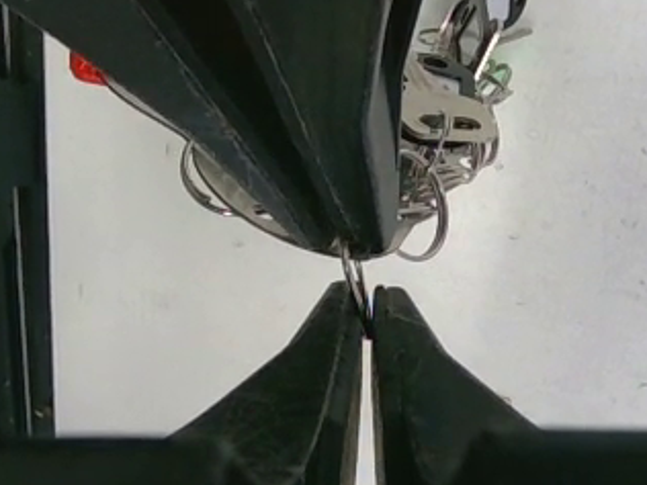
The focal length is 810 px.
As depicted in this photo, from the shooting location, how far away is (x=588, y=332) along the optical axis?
40.4 cm

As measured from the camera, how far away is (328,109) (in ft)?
0.317

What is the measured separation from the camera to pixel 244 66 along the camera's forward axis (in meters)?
0.098

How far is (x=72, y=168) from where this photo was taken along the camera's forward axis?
387 mm

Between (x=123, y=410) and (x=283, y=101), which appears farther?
(x=123, y=410)

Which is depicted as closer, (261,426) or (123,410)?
(261,426)

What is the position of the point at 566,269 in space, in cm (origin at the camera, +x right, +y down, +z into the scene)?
(11.8, 1.3, 38.5)

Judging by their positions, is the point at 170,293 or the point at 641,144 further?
the point at 170,293

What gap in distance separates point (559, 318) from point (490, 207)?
0.074 metres

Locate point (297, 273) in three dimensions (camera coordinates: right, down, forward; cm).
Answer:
(-1.2, 1.5, 40.4)

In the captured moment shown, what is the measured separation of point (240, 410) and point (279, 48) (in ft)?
0.126

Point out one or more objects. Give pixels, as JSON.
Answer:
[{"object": "keyring wire", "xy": [349, 262]}, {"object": "keys", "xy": [453, 86]}]

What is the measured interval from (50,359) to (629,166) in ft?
1.045

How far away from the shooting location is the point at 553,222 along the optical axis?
1.225 ft

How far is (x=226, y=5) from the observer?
0.295 ft

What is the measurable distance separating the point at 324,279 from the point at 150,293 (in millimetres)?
91

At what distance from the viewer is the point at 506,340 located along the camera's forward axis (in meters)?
0.412

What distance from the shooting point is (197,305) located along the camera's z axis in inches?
16.61
